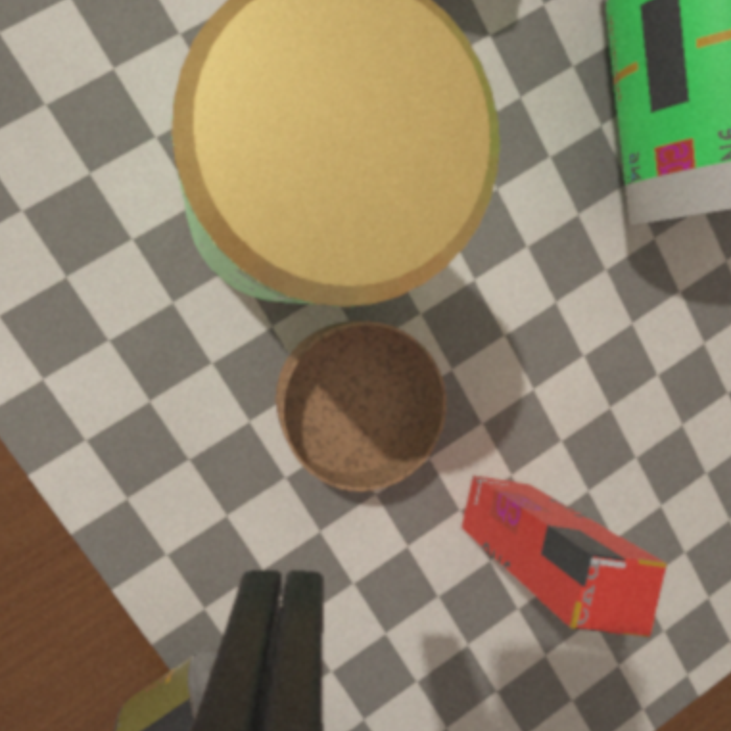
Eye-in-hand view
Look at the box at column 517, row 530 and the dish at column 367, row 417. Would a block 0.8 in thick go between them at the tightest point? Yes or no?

yes

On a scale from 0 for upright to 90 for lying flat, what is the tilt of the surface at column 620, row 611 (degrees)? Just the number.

90

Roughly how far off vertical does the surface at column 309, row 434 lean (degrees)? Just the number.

90

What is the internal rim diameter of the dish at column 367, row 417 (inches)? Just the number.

2.3

